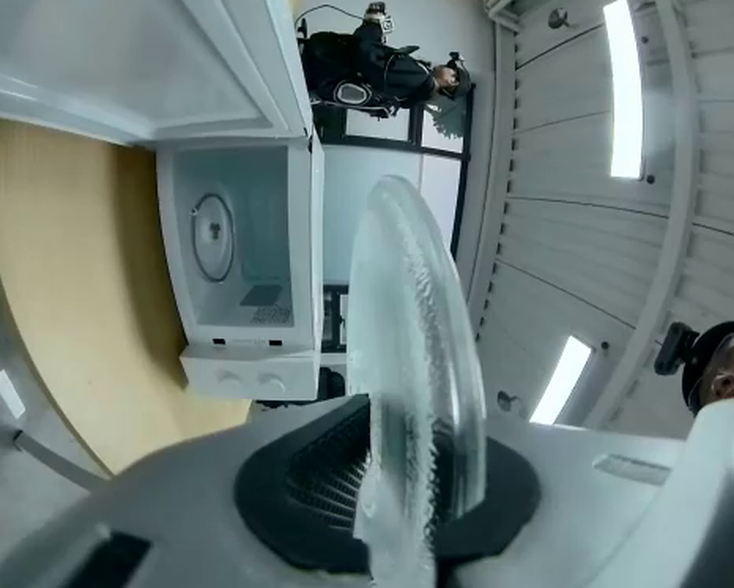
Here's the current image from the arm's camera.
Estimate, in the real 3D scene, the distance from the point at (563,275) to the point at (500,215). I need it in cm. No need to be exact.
About 108 cm, straight-line.
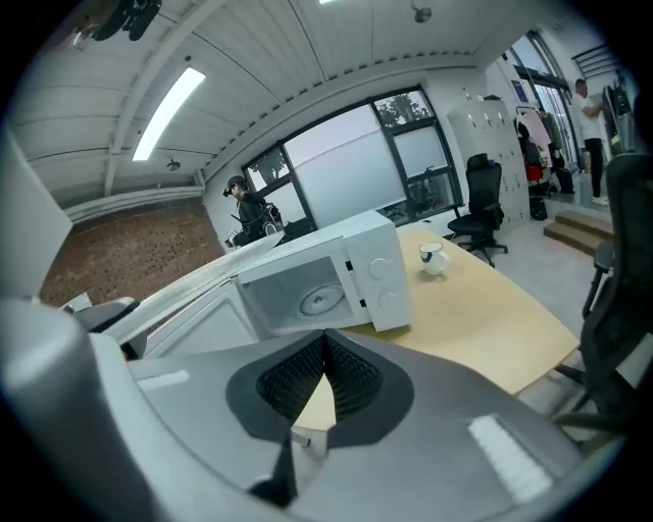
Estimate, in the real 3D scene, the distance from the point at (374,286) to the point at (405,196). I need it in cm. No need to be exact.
About 256 cm, straight-line.
